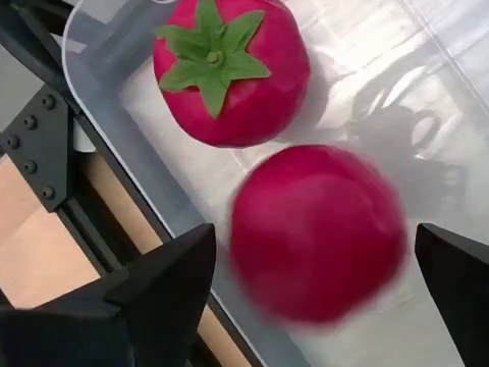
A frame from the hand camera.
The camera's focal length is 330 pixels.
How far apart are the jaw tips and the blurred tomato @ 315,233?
~0.4 in

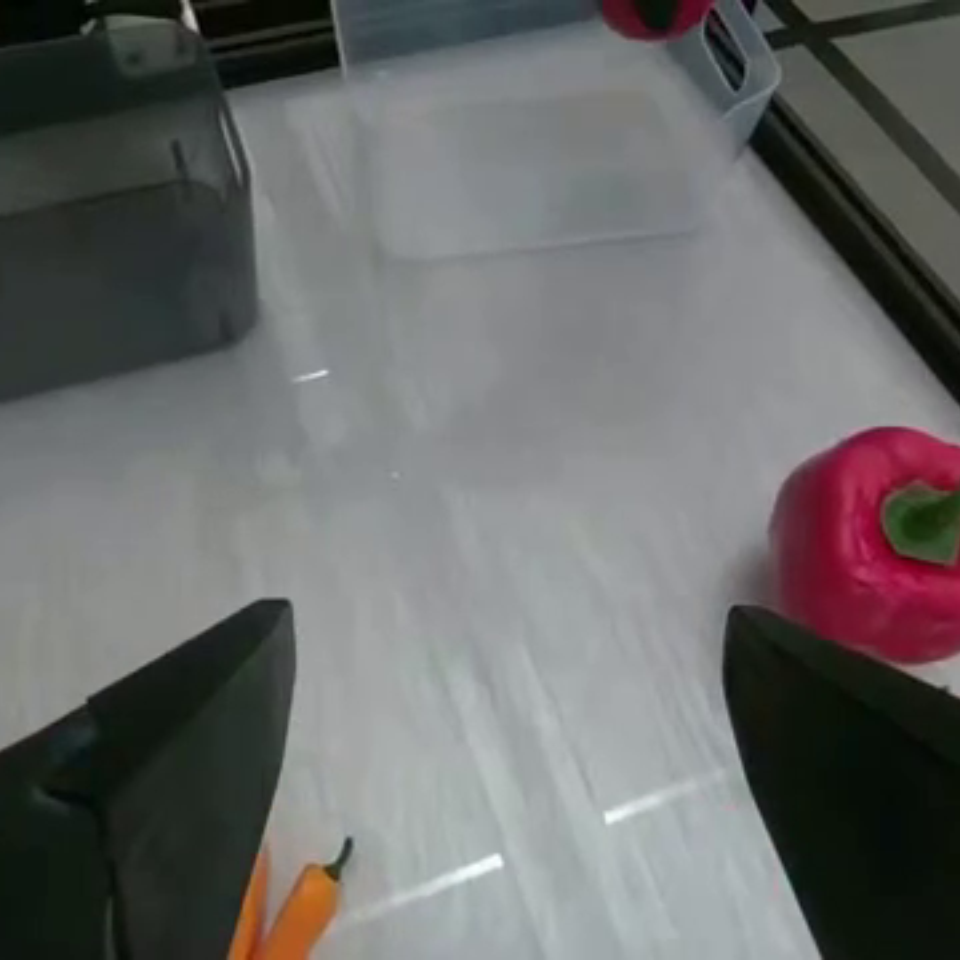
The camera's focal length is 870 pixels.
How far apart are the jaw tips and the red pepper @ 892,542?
~8.4 in

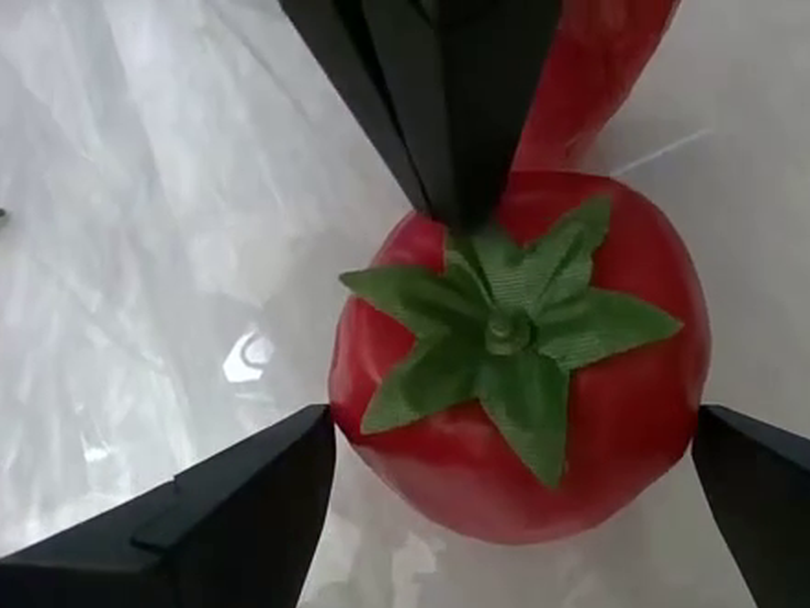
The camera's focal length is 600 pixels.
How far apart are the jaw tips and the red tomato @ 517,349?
~1.1 in

